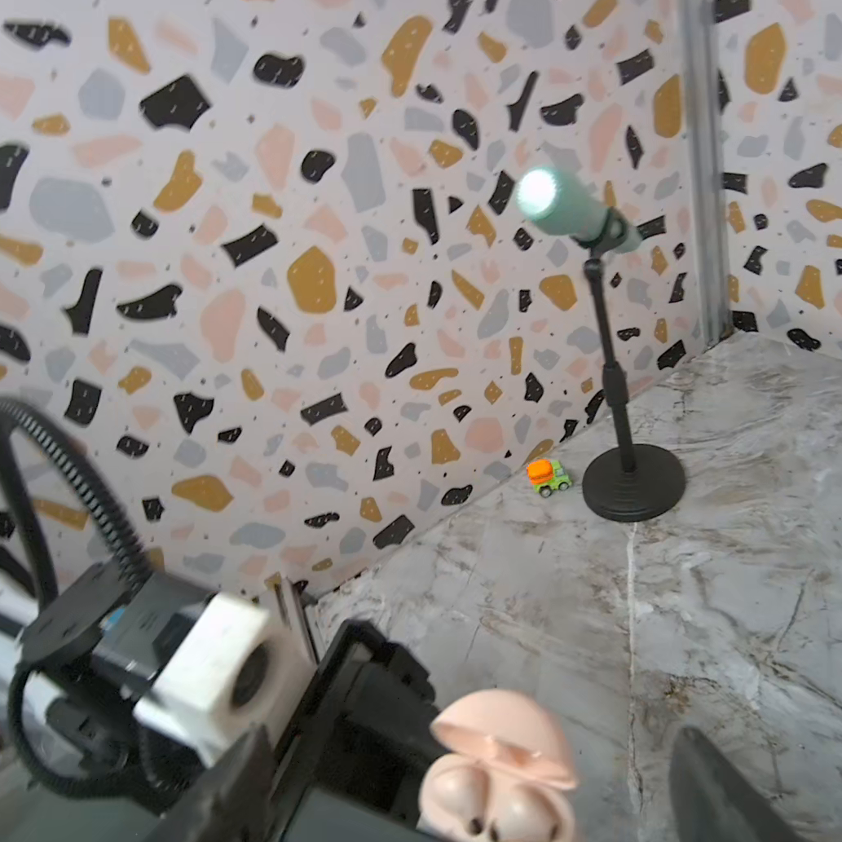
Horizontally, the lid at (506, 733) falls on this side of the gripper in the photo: right
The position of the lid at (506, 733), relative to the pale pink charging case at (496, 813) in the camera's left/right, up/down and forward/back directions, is 0.00m right, 0.02m up and 0.00m forward.
